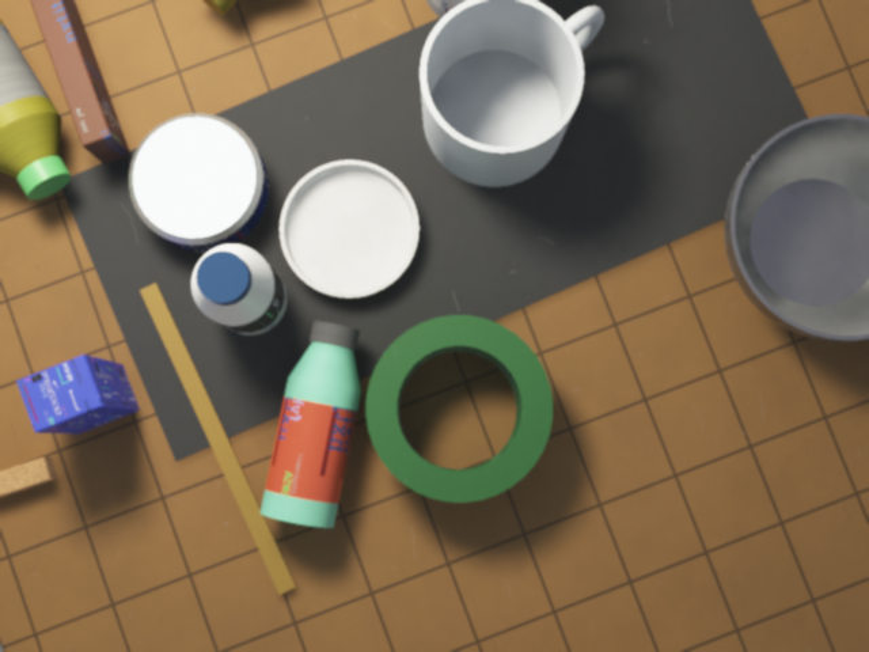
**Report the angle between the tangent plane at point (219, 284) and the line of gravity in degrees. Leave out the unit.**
90

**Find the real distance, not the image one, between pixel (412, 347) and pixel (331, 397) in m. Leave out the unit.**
0.058

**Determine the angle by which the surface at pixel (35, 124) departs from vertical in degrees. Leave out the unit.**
39

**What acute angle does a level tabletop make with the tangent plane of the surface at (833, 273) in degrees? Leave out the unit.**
0

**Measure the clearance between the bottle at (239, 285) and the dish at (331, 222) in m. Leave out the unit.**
0.010

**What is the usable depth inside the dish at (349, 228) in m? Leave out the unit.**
0.012

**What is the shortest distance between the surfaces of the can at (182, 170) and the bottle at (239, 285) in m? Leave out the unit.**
0.012

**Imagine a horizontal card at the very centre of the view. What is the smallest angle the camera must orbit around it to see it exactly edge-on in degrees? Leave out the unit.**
84

